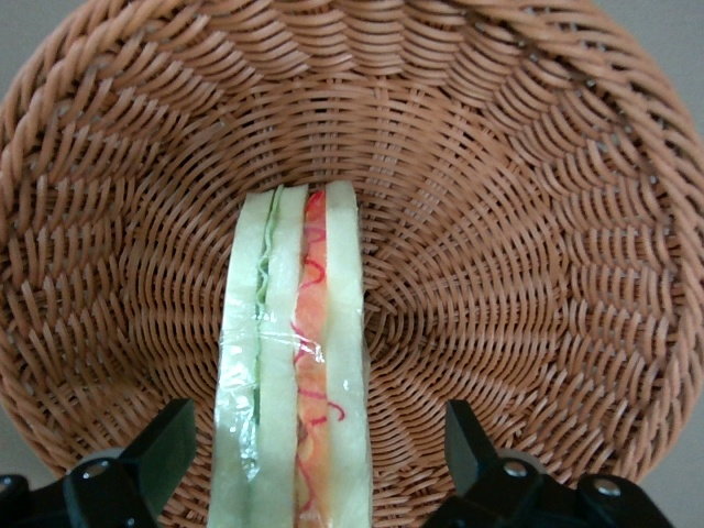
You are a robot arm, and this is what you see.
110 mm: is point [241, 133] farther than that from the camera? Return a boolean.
True
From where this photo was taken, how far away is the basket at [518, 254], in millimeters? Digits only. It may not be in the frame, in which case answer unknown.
197
